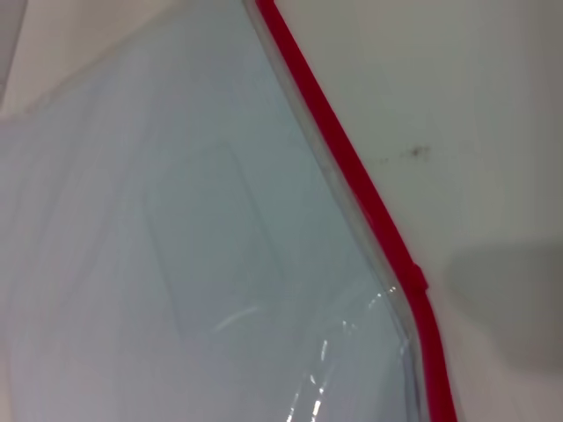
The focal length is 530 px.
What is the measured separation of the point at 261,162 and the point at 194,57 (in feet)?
0.27

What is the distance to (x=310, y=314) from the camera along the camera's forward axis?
8.97 inches

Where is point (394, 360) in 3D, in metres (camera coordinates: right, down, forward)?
(0.046, 0.057, 0.208)

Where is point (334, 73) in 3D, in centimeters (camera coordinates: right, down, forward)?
(2.9, -6.8, 26.0)

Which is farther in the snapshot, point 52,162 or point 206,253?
point 52,162

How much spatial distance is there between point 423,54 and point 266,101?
78 mm

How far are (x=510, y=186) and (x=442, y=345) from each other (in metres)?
0.07

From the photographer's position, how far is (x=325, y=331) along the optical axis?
0.731ft

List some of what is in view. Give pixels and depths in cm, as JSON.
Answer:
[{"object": "small red nub", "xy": [413, 278], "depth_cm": 21.5}, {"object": "zipper", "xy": [352, 167], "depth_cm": 24.0}, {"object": "bag", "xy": [176, 220], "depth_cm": 27.2}]

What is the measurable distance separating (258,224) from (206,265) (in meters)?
0.03

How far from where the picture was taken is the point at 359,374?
0.695ft

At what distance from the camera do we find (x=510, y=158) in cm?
21.4

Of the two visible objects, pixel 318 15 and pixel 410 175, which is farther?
pixel 318 15

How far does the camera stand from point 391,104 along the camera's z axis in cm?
24.2

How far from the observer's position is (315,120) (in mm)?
255

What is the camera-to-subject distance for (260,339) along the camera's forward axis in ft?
0.77

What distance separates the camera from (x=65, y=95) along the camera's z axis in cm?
33.8
